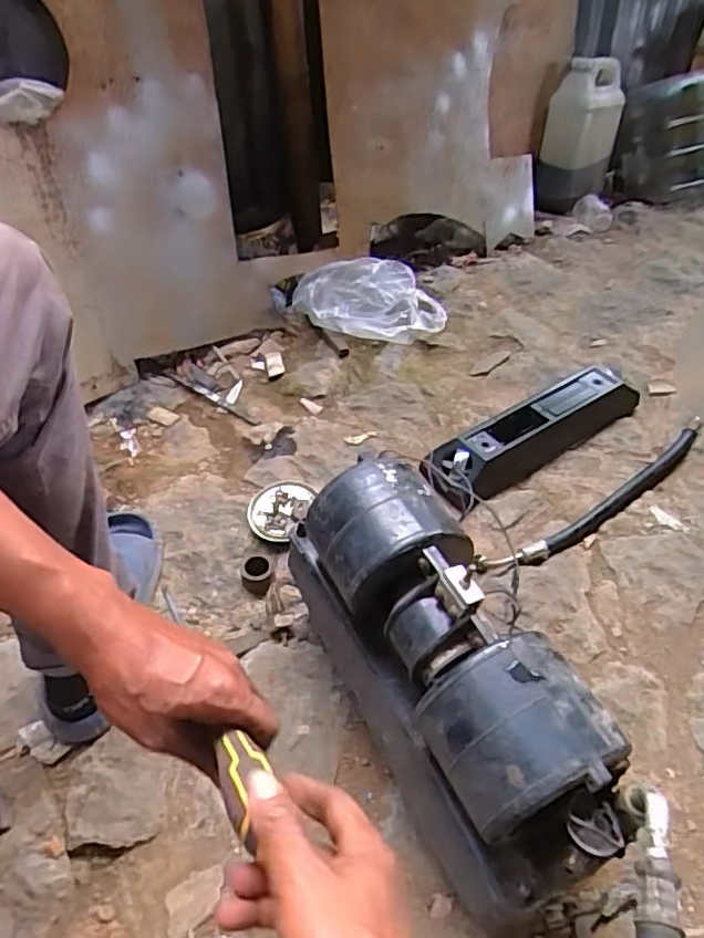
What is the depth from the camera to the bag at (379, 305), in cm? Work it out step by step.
Opposite edges: (292, 297), (447, 315)
Actual size across the view: about 29.1 cm
Size in pixels = sqrt((447 - 292)^2 + (315 - 297)^2) = 156 px
Focal length: about 640 px
Depth = focal length * actual size / size in pixels = 640 * 29.1 / 156 = 119.4 cm
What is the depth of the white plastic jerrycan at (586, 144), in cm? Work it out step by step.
Opposite edges: (597, 57), (560, 213)
Actual size across the view: about 38.4 cm
Size in pixels = sqrt((597 - 560)^2 + (213 - 57)^2) = 160 px
Depth = focal length * actual size / size in pixels = 640 * 38.4 / 160 = 153.6 cm
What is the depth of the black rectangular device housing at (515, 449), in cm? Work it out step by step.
Opposite edges: (434, 489), (627, 383)
Actual size across the view: about 34.1 cm
Size in pixels = sqrt((627 - 434)^2 + (489 - 383)^2) = 220 px
Depth = focal length * actual size / size in pixels = 640 * 34.1 / 220 = 99.2 cm
